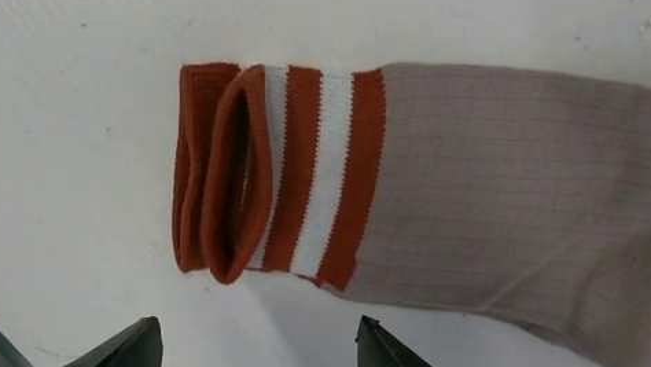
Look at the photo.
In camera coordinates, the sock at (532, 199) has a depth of 16 centimeters.
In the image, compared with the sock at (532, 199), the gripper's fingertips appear lower.
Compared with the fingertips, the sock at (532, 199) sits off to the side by 8 centimeters to the right.
